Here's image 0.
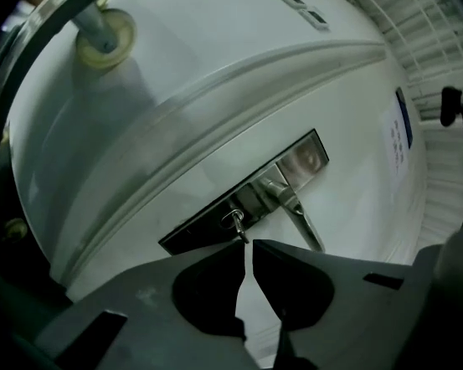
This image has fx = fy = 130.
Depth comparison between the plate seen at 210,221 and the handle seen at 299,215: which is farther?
the plate

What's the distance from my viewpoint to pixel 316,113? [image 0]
~17 centimetres

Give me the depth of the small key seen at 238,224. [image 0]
~18 centimetres

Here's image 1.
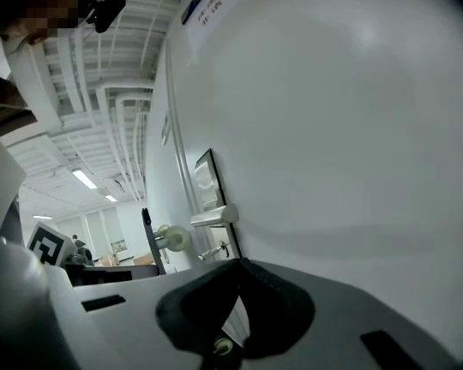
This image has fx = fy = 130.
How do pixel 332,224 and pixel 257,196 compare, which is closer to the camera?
pixel 332,224

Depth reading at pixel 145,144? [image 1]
~159 centimetres

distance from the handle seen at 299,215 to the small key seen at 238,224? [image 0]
~9 centimetres

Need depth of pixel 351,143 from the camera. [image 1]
~8 centimetres

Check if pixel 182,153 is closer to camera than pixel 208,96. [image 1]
no

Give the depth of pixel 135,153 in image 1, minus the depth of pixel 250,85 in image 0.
158 centimetres

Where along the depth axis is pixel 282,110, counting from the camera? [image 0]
~17 centimetres

